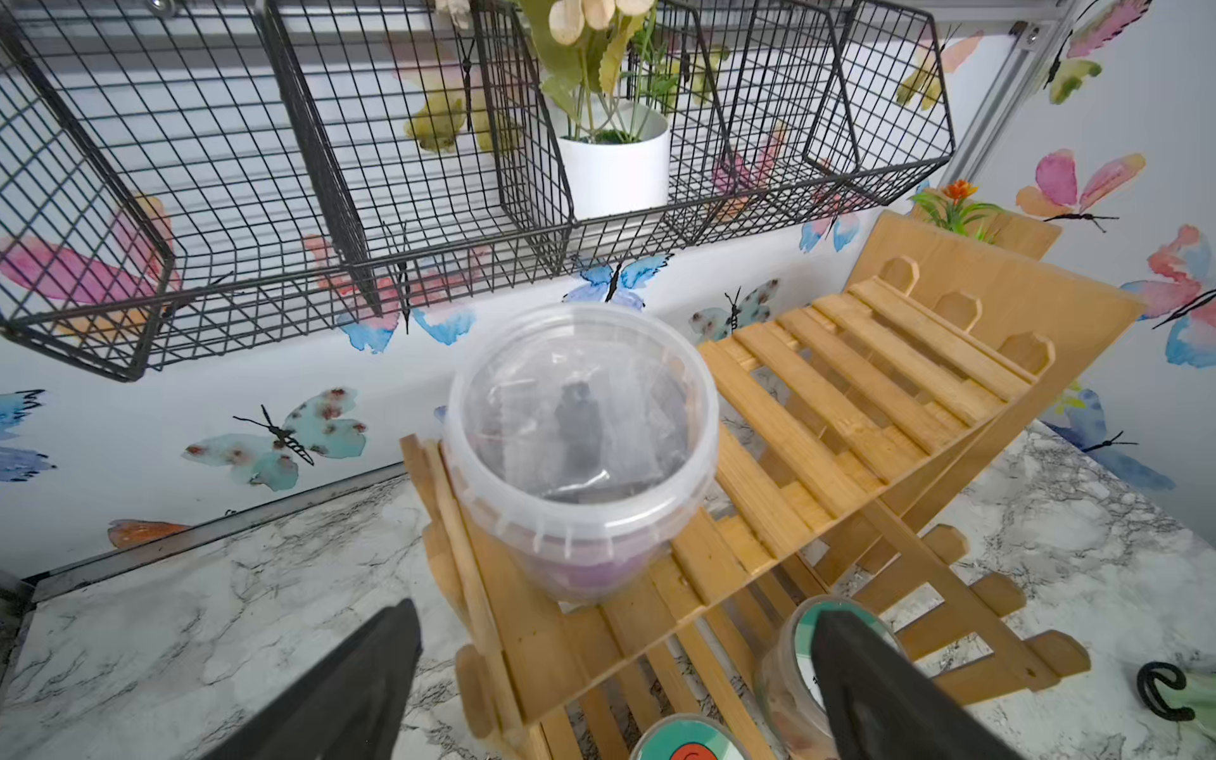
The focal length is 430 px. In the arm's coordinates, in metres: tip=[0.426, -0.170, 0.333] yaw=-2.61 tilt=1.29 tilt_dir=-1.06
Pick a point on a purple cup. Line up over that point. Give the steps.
Purple cup: at (577, 448)
Going straight down, the gripper lands at: (606, 684)
Error right in the picture ≈ -0.009 m
Error up in the picture ≈ 0.028 m
Picture right, in the arm's axes = (cos(yaw), sin(yaw)) = (cos(-2.61), sin(-2.61)) = (-0.862, -0.507)
Picture up, in the arm's axes = (-sin(yaw), cos(yaw)) = (0.507, -0.862)
Move = error right × picture right + error up × picture up = -0.009 × (-0.862, -0.507) + 0.028 × (0.507, -0.862) = (0.022, -0.020) m
Target = tip + move = (0.426, -0.170) + (0.022, -0.020) = (0.448, -0.190) m
Distance to move = √(0.022² + (-0.020)²) = 0.030 m
Already lined up (within 0.02 m)? 0.030 ≥ 0.02, so no
